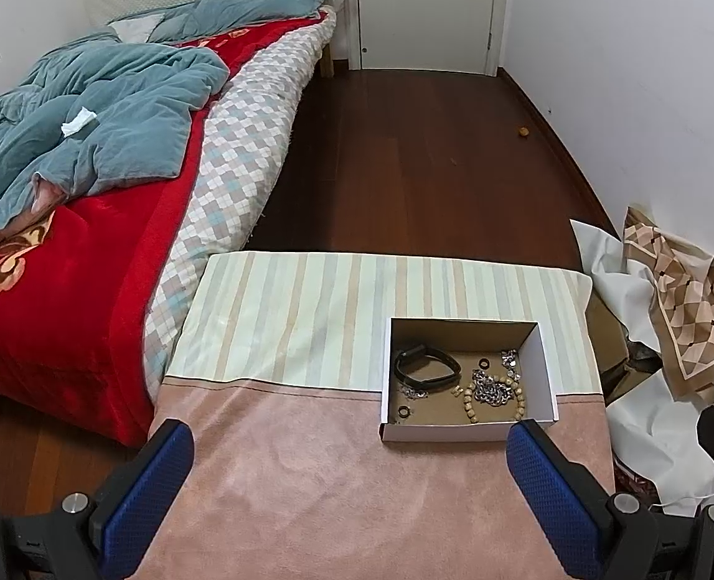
**Question:** depth of point column 591, row 325
No need to be exact.
**Answer:** 843 mm

**Question:** Is point column 174, row 185 or is point column 94, row 346 the farther one from the camera?
**Answer:** point column 174, row 185

**Question:** depth of point column 210, row 143
No need to be exact.
**Answer:** 722 mm

**Question:** Does point column 452, row 199 sit beyond the 900 mm mark from the camera? Yes or no?
**Answer:** yes

**Question:** Quick check: how far is point column 650, row 120 from point column 452, row 199? No need to be exact.
**Answer:** 777 mm

**Question:** Give me the depth of point column 376, row 340. No need to be exact.
**Answer:** 479 mm

